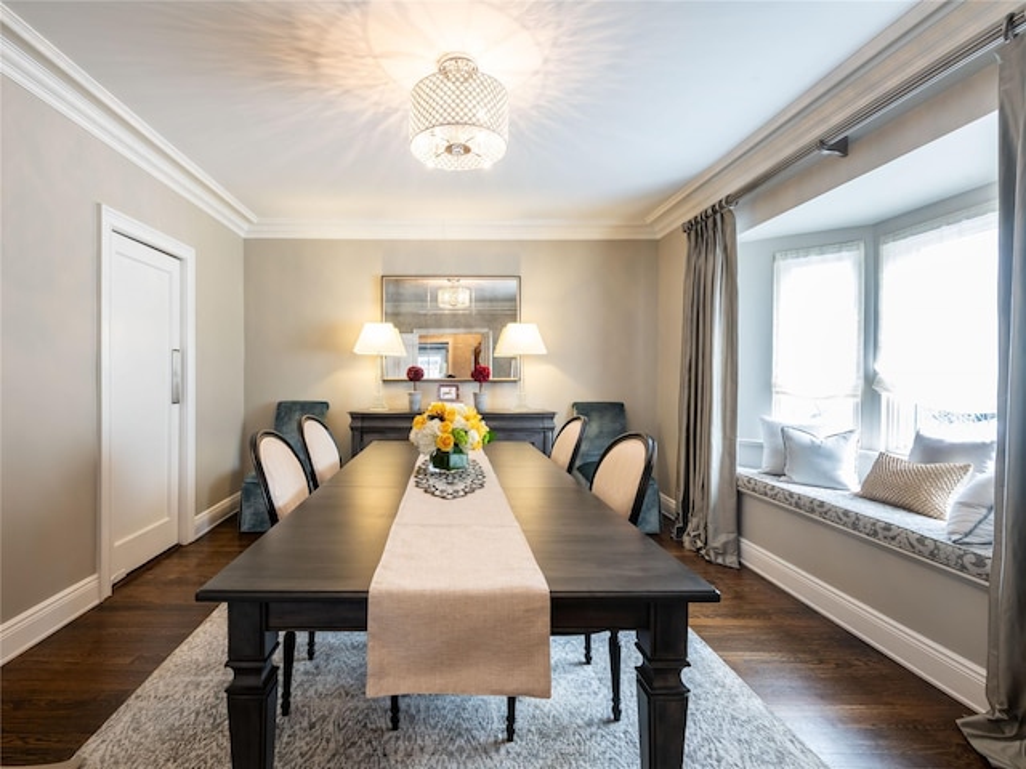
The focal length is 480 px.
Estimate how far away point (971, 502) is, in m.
1.87
